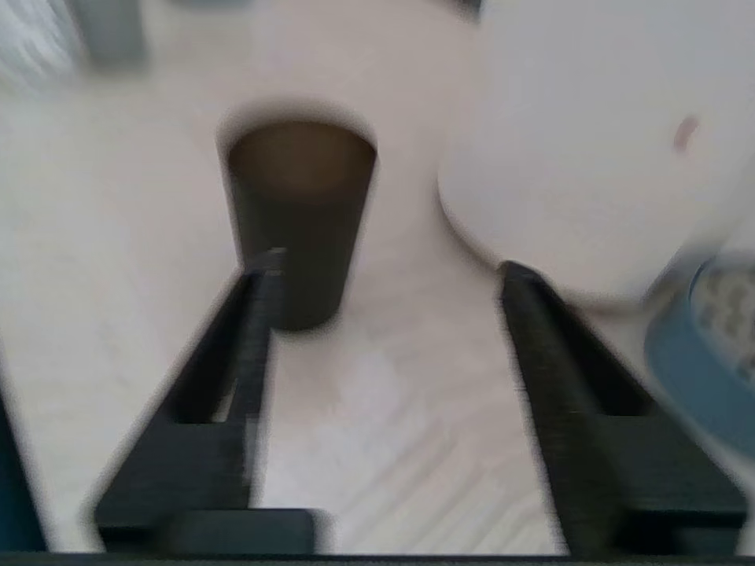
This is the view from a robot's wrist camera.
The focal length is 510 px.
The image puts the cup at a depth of 25.0 cm.
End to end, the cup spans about 12.5 cm.
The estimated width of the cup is 6.7 cm.
